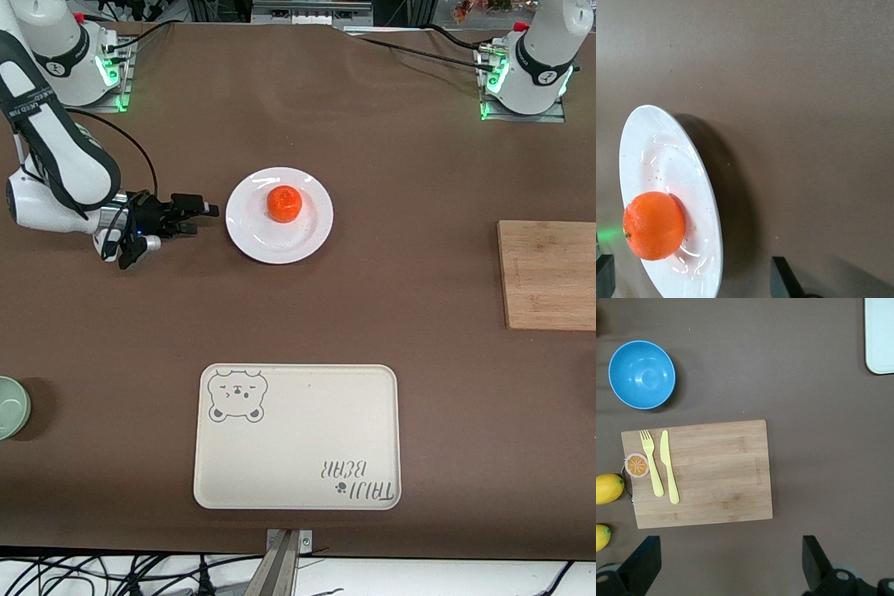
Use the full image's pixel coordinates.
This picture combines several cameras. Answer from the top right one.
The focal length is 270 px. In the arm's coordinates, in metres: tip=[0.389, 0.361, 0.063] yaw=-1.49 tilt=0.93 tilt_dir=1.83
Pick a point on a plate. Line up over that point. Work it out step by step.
Plate: pixel (665, 154)
Where the gripper would land: (769, 228)
Gap right in the image ≈ -0.151 m
Gap up in the image ≈ 0.033 m
Image right, in the arm's axes = (cos(yaw), sin(yaw)) = (cos(-1.49), sin(-1.49)) = (0.081, -0.997)
Image up, in the arm's axes = (-sin(yaw), cos(yaw)) = (0.997, 0.081)
Move = gap right × image right + gap up × image up = -0.151 × (0.081, -0.997) + 0.033 × (0.997, 0.081) = (0.021, 0.153) m
New position = tip + move = (0.389, 0.361) + (0.021, 0.153) = (0.410, 0.514) m
Distance to move = √(0.021² + 0.153²) = 0.154 m
Lined up to begin with (within 0.02 m)? 0.154 ≥ 0.02, so no
